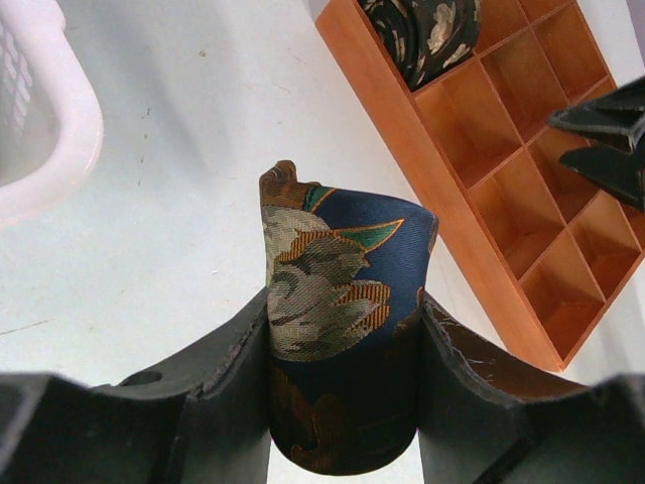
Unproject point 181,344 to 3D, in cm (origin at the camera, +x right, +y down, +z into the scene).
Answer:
(-8.6, 6.3, 27.4)

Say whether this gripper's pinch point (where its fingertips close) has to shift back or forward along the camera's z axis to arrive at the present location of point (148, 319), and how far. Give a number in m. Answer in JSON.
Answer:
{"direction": "forward", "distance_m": 0.119}

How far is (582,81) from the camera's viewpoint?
428 millimetres

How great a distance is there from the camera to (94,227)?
262 millimetres

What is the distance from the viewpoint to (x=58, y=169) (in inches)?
6.44

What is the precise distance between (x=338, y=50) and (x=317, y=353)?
29.2 cm

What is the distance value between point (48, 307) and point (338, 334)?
21.5 centimetres

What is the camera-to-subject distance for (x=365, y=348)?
0.10 metres

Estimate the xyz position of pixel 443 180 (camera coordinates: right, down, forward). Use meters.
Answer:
(0.093, -0.046, 0.324)

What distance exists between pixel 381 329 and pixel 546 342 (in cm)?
29.8

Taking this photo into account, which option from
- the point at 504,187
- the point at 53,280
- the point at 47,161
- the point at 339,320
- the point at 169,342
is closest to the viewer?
the point at 339,320

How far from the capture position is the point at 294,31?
332 mm

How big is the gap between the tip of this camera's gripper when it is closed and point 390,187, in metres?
0.22

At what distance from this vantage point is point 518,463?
0.06 metres

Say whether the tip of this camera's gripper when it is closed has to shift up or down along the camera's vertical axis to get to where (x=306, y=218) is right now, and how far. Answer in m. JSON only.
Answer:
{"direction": "up", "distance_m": 0.023}

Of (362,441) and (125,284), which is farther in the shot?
(125,284)

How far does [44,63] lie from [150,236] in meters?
0.12

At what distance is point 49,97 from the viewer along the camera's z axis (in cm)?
16.9

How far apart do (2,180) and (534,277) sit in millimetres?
413

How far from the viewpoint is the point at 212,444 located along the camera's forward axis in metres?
0.07

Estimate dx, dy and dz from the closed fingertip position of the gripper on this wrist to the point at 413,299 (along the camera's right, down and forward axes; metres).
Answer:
(0.014, -0.004, -0.044)

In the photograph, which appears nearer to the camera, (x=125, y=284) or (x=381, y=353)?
(x=381, y=353)

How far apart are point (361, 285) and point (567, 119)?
0.32 meters

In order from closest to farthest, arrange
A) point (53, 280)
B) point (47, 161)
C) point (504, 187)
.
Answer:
point (47, 161), point (53, 280), point (504, 187)

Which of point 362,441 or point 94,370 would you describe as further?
point 94,370

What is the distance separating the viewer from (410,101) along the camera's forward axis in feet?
1.00

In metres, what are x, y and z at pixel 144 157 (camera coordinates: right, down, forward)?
(-0.110, -0.052, 0.277)
